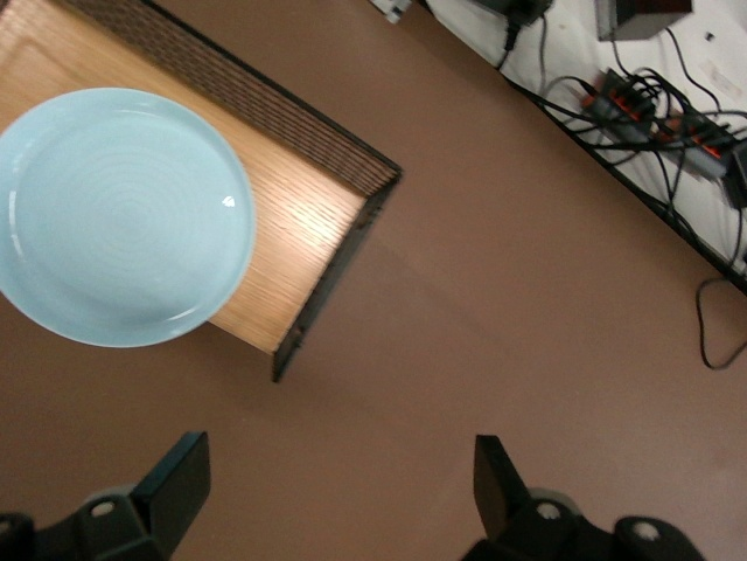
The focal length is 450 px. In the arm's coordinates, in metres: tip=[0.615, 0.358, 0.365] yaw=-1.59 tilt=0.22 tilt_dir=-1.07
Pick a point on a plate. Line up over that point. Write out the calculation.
Plate: pixel (128, 219)
Spot straight below the gripper: (302, 332)
Gap right in the picture ≈ -0.134 m
Gap up in the picture ≈ 0.107 m
Picture right, in the arm's axes = (cos(yaw), sin(yaw)) = (cos(-1.59), sin(-1.59)) = (-0.019, -1.000)
Picture up, in the arm's axes = (-sin(yaw), cos(yaw)) = (1.000, -0.019)
Move = gap right · picture right + gap up · picture up = -0.134 · (-0.019, -1.000) + 0.107 · (1.000, -0.019) = (0.110, 0.132) m
Target = tip + move = (0.615, 0.358) + (0.110, 0.132) = (0.725, 0.490) m
Length of the move = √(0.110² + 0.132²) = 0.172 m
Already lined up (within 0.02 m)? 0.172 ≥ 0.02, so no
